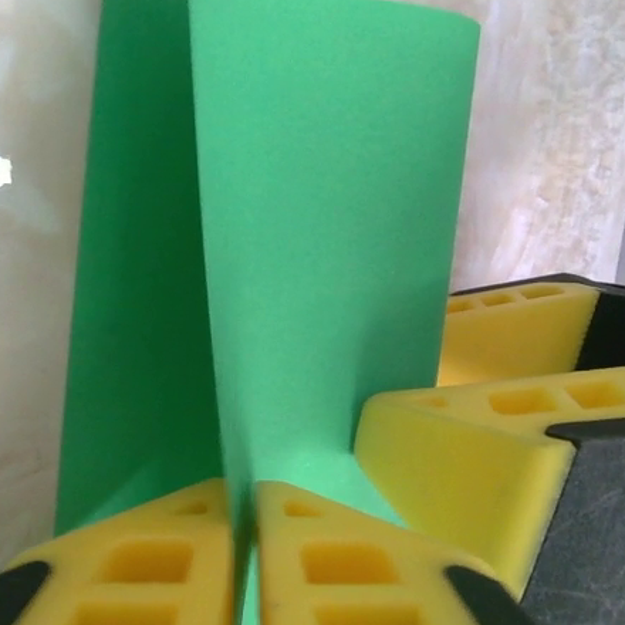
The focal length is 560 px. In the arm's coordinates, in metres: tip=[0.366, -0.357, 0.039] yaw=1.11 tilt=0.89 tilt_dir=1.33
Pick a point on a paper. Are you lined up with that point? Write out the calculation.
Paper: pixel (327, 212)
Going straight down, the gripper lands at: (189, 474)
Gap right in the image ≈ 0.022 m
Gap up in the image ≈ 0.046 m
Image right, in the arm's axes = (cos(yaw), sin(yaw)) = (cos(1.11), sin(1.11)) = (0.445, 0.896)
Image up, in the arm's axes = (-sin(yaw), cos(yaw)) = (-0.896, 0.445)
Move = gap right * image right + gap up * image up = 0.022 * (0.445, 0.896) + 0.046 * (-0.896, 0.445) = (-0.031, 0.040) m
New position = tip + move = (0.366, -0.357) + (-0.031, 0.040) = (0.335, -0.317) m
Length of the move = sqrt((-0.031)^2 + 0.040^2) = 0.051 m
Lined up (within 0.02 m)? 0.051 >= 0.02, so no
